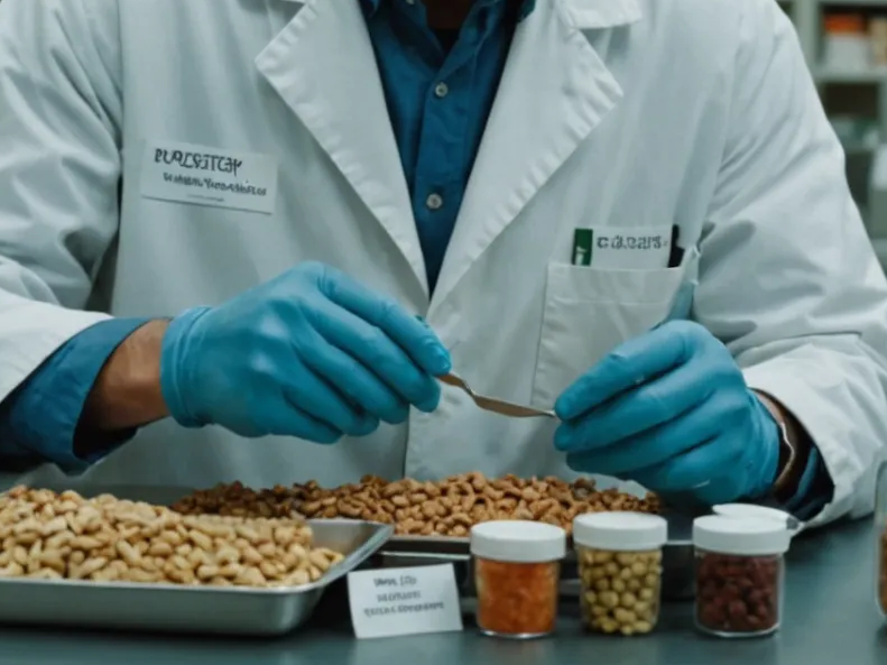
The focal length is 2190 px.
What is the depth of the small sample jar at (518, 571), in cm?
146.4
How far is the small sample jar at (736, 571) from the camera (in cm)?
147.0
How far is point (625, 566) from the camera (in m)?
1.475
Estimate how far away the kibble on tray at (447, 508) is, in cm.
167.9
